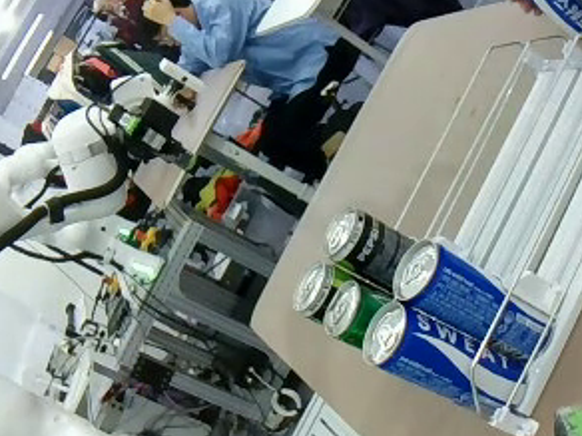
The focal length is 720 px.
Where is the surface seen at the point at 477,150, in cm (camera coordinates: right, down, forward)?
(21.7, -8.1, 82.7)

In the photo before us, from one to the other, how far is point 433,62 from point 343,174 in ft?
0.75

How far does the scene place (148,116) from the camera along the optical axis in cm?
105.9

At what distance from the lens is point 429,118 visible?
0.99 meters

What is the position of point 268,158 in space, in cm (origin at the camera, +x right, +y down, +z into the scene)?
(-10.0, -25.3, 307.2)

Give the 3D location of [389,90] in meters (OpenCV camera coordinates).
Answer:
(0.158, -0.209, 1.166)

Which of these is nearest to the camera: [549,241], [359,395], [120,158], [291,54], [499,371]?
[499,371]

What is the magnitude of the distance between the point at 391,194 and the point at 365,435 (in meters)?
0.35

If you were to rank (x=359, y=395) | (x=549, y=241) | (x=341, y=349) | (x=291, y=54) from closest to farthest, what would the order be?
1. (x=549, y=241)
2. (x=359, y=395)
3. (x=341, y=349)
4. (x=291, y=54)

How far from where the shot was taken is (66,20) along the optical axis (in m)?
6.13

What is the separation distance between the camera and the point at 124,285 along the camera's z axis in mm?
2738

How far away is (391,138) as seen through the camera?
1.06 meters

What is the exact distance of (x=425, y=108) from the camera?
3.317 ft

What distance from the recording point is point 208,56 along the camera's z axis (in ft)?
9.09

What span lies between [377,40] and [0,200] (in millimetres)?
2386

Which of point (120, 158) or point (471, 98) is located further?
point (120, 158)

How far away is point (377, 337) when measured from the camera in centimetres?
54.8

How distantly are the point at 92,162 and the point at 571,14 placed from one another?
2.410ft

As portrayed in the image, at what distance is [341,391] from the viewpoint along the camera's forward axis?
837 mm

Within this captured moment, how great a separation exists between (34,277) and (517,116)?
125.17 inches

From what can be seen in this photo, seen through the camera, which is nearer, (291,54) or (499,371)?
(499,371)

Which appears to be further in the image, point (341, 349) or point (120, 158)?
point (120, 158)

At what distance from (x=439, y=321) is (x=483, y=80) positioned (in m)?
0.47
